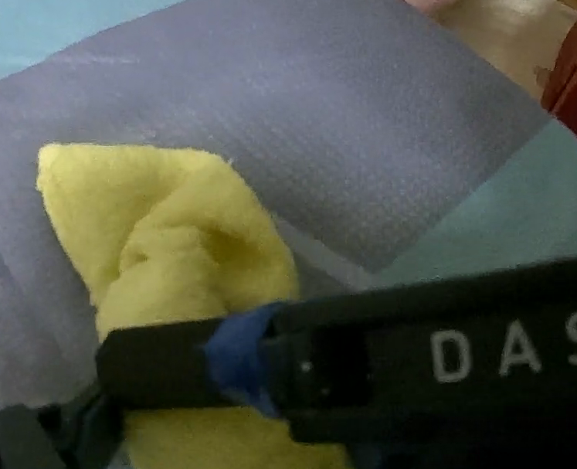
<question>Looking from the camera, how much further away is pixel (431,219) than pixel (428,389), in millimeters?</question>
<answer>about 147 mm</answer>
<question>Could you check which is nearer to the camera, pixel (368,306) or pixel (171,15)?</question>
<answer>pixel (368,306)</answer>
<question>Work out how far pixel (457,261) is from pixel (431,219). Use millimeters.</question>
<answer>about 20 mm</answer>
<question>Quick one: depth of pixel (267,269), in millimeters?</question>
<answer>about 150 mm</answer>
<question>quick q: pixel (457,261) farther from cam than pixel (68,444)? Write 1 for yes and 0 for no.</question>
<answer>1</answer>
